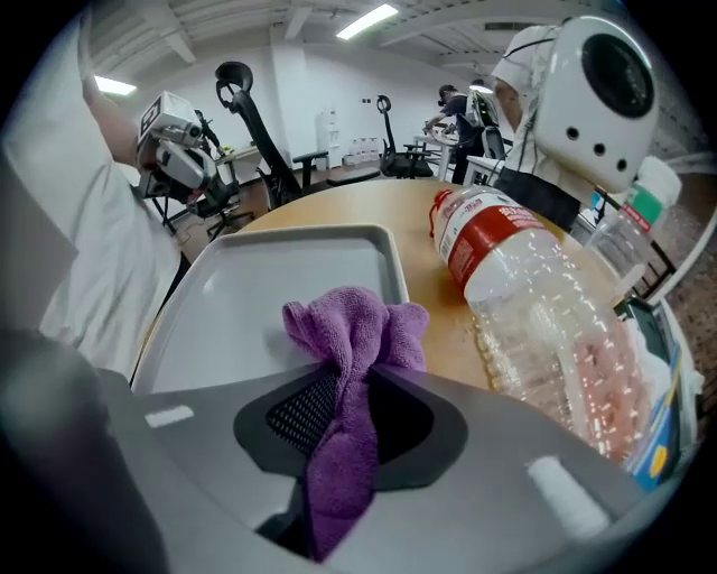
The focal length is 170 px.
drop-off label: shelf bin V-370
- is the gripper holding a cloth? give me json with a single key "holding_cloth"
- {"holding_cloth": "yes"}
- What distance separates the spot at pixel (454, 340) from the camera?
- 5 in
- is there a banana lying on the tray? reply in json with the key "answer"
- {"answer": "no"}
- Give me the range from the camera to the spot at pixel (455, 349).
- 5 in
- Distance from the purple cloth at (356, 331) to the spot at pixel (234, 184)?
- 83 in
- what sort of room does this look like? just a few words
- a white-walled office or lab
- What's the depth of the purple cloth at (356, 331) in this frame?
- 4 in
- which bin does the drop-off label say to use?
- the label says to use bin V-370.
